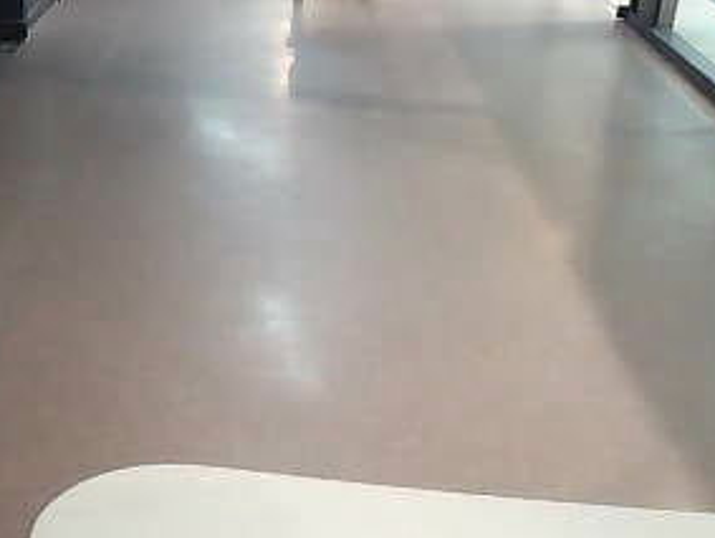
viewer distance to the spot at (703, 195): 2.6m
the spot at (362, 66) range from camera: 3.2m
the spot at (112, 311) range from camera: 1.9m
